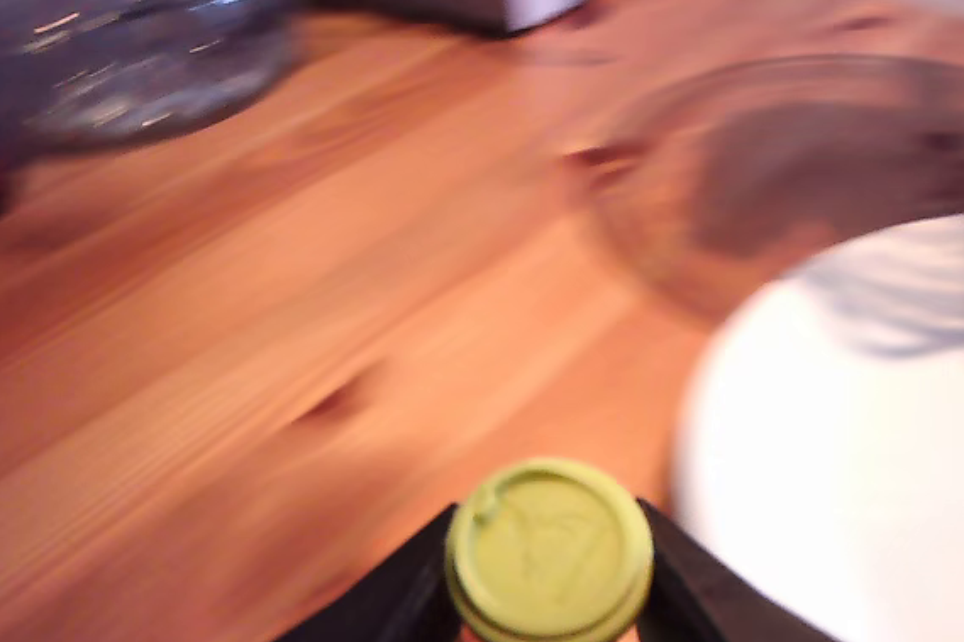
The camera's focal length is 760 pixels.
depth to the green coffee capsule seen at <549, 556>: 10.9 cm
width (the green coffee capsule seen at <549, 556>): 3.0 cm
